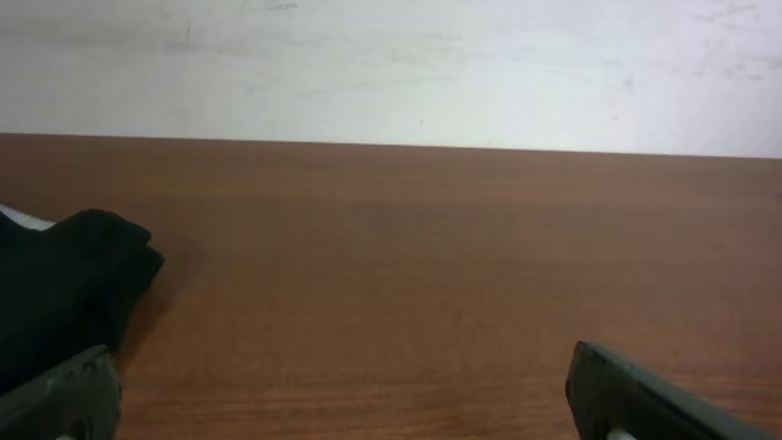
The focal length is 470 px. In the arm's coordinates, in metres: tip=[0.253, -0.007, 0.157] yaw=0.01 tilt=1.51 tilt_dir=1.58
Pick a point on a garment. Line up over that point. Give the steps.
Garment: pixel (12, 295)
Going straight down, the gripper lands: below the image
Error right in the image ≈ -0.190 m
Error up in the image ≈ 0.141 m
Image right, in the arm's axes = (cos(yaw), sin(yaw)) = (cos(0.01), sin(0.01)) = (1.000, 0.010)
Image up, in the arm's axes = (-sin(yaw), cos(yaw)) = (-0.010, 1.000)
Move = error right × image right + error up × image up = -0.190 × (1.000, 0.010) + 0.141 × (-0.010, 1.000) = (-0.191, 0.139) m
Target = tip + move = (0.253, -0.007) + (-0.191, 0.139) = (0.062, 0.132) m
Distance to move = √((-0.191)² + 0.139²) = 0.236 m
Lined up before moving (within 0.02 m)? 0.236 ≥ 0.02, so no
